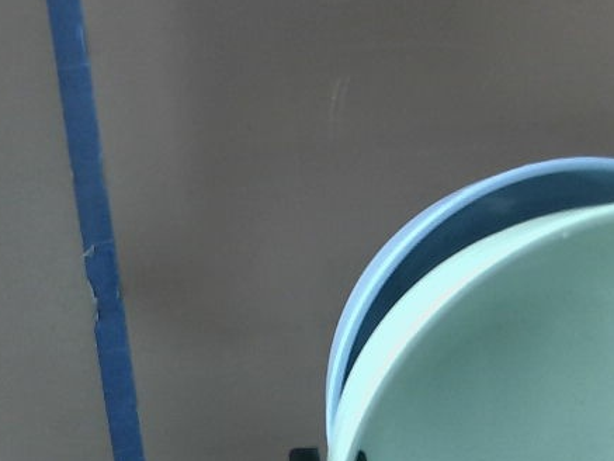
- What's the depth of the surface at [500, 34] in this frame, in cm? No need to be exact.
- 22 centimeters
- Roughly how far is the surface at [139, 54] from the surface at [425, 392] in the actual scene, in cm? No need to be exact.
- 13 centimeters
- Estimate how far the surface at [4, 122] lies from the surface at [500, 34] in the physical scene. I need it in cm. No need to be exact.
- 16 centimeters
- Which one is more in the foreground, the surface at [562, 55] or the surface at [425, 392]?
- The surface at [425, 392]
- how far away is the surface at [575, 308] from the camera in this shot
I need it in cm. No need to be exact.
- 17 centimeters
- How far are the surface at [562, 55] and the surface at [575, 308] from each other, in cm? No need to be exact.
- 10 centimeters
